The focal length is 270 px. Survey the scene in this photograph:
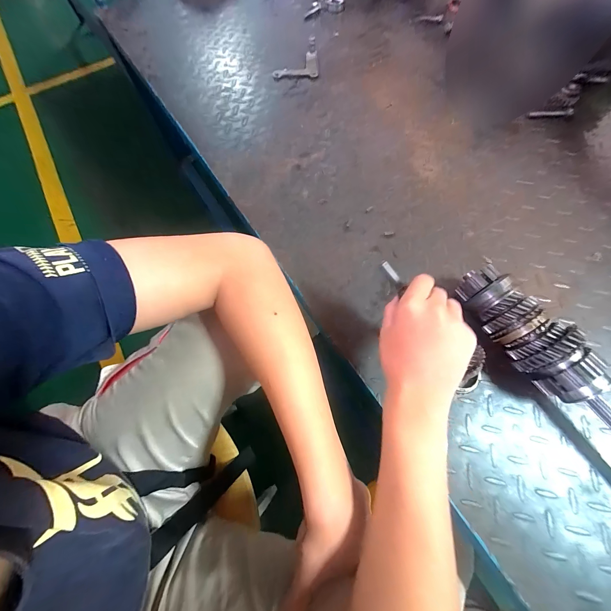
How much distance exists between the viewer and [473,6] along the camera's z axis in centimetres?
72.8

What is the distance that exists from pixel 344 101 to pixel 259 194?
0.30 metres

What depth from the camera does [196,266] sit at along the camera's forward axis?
0.25m

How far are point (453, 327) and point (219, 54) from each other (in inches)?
32.08

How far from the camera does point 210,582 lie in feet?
1.03

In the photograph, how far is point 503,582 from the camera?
0.58 meters

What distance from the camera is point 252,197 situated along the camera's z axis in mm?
473

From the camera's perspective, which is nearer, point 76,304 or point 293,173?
point 76,304

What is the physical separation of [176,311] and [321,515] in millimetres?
219

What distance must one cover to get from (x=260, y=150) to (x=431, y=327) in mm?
466

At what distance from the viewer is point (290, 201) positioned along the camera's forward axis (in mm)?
474

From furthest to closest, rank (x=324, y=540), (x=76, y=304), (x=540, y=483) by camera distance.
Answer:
(x=540, y=483) → (x=324, y=540) → (x=76, y=304)

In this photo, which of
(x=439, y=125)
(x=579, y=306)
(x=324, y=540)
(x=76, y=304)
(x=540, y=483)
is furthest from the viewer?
(x=439, y=125)

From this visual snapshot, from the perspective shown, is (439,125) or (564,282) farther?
(439,125)

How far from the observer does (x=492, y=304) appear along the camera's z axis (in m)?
0.33

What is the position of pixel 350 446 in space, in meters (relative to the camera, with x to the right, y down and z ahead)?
(0.058, 0.184, 0.353)

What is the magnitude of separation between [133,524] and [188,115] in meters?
0.69

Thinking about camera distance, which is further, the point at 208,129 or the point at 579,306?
the point at 208,129

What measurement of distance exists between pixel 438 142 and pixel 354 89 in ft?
0.75

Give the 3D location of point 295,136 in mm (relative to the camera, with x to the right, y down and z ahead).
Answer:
(-19, -332, 532)

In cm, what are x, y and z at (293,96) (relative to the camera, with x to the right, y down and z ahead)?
(-2.6, -45.4, 58.7)

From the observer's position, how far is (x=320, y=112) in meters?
0.56

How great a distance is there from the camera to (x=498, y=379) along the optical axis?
354mm
